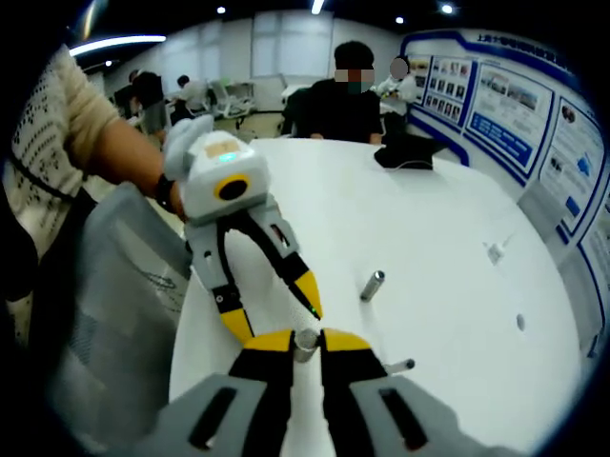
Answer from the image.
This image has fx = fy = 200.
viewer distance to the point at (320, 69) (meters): 3.075
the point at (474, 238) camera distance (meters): 0.347
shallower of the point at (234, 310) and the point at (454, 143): point at (234, 310)
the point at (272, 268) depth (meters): 0.272
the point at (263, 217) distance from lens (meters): 0.184
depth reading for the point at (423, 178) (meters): 0.510
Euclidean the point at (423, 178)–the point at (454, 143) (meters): 2.523
